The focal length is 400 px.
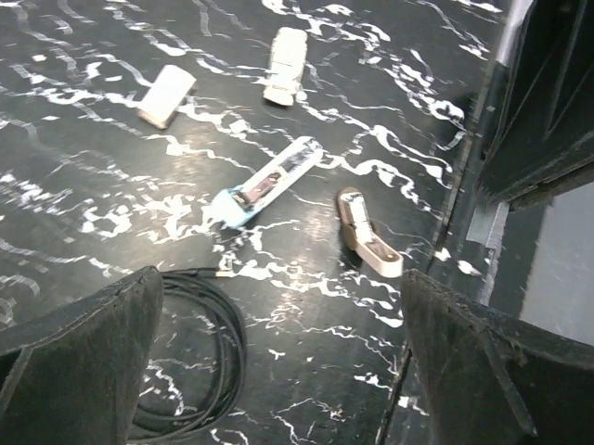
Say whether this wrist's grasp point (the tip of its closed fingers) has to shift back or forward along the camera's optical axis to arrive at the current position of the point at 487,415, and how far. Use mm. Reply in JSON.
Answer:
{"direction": "back", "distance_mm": 63}

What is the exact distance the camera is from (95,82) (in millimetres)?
381

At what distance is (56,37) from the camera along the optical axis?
37.6 cm

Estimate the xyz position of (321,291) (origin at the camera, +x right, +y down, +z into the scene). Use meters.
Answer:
(0.025, 0.071, 0.415)

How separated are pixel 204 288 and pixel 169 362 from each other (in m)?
0.076

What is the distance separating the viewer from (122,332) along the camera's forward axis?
11.0 cm

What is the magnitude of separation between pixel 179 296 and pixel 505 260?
14.59 inches

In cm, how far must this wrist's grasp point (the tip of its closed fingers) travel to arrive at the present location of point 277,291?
26.0

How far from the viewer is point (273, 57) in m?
0.424

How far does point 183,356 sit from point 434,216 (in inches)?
12.10

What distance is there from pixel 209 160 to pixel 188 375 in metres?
0.208

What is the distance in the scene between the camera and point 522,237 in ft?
1.595

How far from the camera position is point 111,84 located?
38.5 cm

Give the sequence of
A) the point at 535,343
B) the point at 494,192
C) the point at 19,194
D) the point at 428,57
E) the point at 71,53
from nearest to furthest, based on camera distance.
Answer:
the point at 535,343, the point at 494,192, the point at 19,194, the point at 71,53, the point at 428,57

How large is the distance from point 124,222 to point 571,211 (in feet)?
1.725

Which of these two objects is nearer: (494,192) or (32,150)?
(494,192)

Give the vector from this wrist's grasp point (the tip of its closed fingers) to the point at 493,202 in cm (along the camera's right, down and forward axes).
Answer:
(8.7, -2.7, 1.8)

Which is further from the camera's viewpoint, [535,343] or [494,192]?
[494,192]

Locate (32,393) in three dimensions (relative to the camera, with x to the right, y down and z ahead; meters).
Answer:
(-0.048, 0.031, 0.071)

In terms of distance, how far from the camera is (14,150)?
356 millimetres

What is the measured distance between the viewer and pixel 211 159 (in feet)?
1.317

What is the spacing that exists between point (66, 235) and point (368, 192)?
0.304 m

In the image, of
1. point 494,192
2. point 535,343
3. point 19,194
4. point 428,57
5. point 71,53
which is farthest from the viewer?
point 428,57

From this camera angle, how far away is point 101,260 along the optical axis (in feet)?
1.197

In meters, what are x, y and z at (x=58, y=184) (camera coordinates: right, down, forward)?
(-0.221, -0.035, 0.363)

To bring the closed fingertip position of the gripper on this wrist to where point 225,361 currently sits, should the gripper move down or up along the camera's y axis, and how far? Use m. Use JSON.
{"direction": "down", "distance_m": 0.110}

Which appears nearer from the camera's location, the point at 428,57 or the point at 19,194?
the point at 19,194
